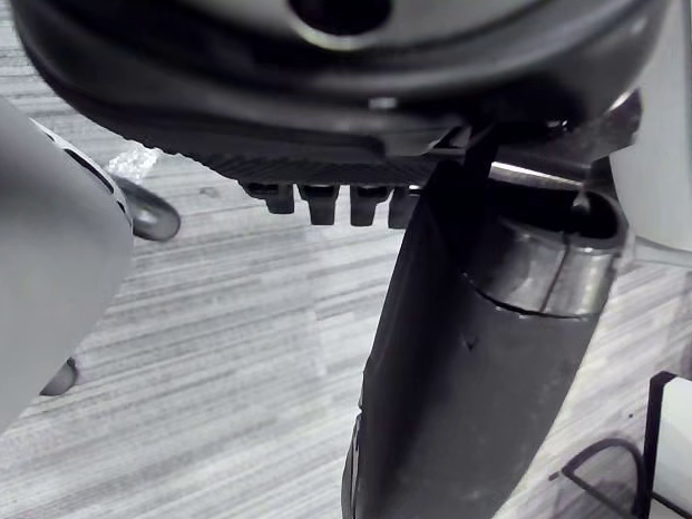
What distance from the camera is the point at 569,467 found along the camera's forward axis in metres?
1.08

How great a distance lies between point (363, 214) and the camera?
0.14 m

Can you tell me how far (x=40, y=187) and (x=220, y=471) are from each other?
0.66m

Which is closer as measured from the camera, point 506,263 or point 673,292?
point 506,263

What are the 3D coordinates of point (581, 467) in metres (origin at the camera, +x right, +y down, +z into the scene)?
(0.851, 0.753, 1.124)

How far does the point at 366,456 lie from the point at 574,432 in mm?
1393

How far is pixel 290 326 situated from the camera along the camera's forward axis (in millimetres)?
653

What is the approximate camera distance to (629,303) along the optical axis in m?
1.09

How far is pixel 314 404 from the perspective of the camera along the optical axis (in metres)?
0.70

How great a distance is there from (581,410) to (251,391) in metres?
1.11

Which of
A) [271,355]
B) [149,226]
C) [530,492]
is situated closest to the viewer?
[149,226]

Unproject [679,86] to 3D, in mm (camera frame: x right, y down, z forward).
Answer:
(589, -307, 565)

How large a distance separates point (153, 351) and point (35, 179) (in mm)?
493

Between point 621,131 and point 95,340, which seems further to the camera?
point 95,340

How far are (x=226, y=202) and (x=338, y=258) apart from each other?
22.8 centimetres

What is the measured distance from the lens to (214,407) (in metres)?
0.62

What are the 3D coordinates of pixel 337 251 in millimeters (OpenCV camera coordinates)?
(-19, -15, 671)

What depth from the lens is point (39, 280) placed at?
0.474ft

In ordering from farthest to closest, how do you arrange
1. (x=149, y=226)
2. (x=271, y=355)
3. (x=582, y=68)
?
(x=271, y=355)
(x=149, y=226)
(x=582, y=68)

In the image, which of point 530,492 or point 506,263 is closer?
point 506,263

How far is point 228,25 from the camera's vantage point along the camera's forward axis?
43 mm

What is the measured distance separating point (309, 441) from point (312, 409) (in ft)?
0.25

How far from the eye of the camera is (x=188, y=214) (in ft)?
1.86
